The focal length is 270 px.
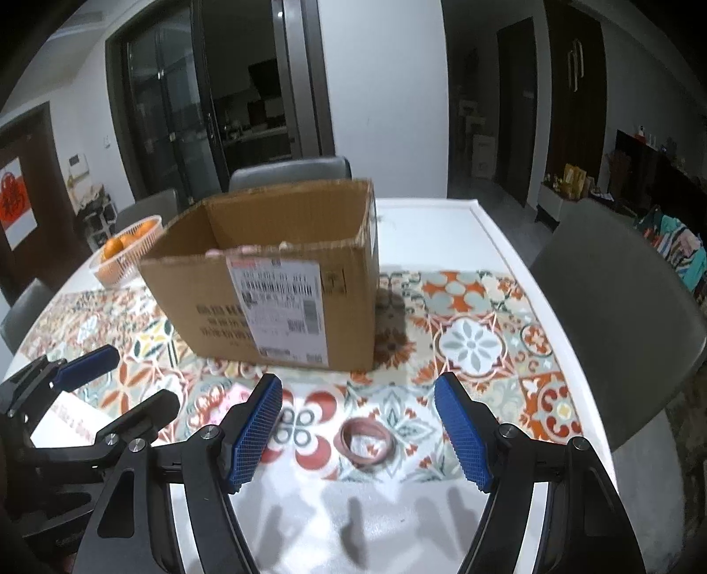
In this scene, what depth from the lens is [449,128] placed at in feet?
3.571

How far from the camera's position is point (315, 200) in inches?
11.39

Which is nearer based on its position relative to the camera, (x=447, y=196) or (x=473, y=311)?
(x=473, y=311)

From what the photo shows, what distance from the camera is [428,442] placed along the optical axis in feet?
0.685

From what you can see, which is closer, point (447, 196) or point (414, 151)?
point (414, 151)

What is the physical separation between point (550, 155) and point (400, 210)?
2.126 m

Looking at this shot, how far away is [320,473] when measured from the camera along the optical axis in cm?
19.6

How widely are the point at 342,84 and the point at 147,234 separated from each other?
1.096 m

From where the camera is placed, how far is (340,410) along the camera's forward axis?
0.240 m

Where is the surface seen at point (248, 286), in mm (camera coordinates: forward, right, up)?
(199, -84, 13)

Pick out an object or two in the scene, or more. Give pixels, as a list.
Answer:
- pink ring (365, 442)

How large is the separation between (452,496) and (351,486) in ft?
0.272

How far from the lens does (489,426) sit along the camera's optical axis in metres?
0.077

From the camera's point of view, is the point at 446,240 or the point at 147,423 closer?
the point at 147,423

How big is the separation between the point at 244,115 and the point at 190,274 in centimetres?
390.4

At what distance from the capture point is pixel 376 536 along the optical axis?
151 millimetres

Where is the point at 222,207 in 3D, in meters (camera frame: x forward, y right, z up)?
(0.304, -0.174, 0.124)

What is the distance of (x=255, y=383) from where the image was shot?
10.63 inches
